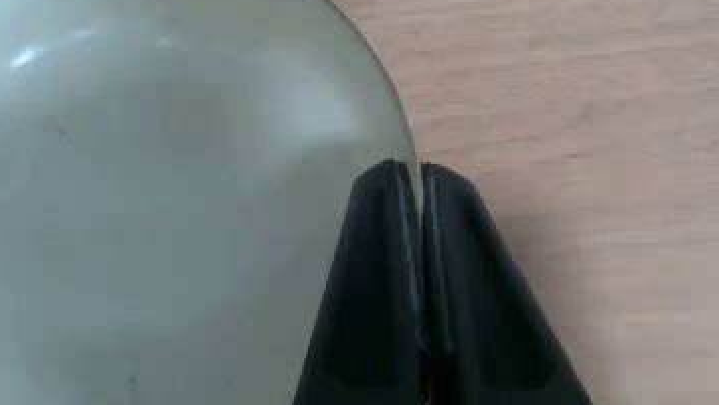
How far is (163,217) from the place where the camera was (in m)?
0.169

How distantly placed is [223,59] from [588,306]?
4.40 inches

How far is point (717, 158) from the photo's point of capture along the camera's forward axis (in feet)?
0.559

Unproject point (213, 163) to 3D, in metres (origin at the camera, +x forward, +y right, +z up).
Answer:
(0.169, -0.037, 0.010)

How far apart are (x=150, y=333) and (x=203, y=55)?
7.2 centimetres

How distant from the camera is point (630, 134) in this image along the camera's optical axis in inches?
6.84

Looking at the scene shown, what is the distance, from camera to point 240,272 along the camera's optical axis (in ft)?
0.529

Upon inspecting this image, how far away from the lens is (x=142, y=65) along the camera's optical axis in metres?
0.174

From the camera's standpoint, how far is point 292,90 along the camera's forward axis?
0.546 ft

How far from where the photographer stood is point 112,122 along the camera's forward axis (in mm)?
174

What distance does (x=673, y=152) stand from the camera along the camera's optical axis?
17.2cm

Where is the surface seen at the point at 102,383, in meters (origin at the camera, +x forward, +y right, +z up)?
(0.162, -0.063, -0.044)

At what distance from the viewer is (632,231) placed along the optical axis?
0.557 ft

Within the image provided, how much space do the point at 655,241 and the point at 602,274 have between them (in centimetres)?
1.7

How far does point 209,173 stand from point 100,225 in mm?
32

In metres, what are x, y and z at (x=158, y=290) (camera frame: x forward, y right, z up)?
(0.165, -0.050, -0.022)

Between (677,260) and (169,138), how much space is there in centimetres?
13.4
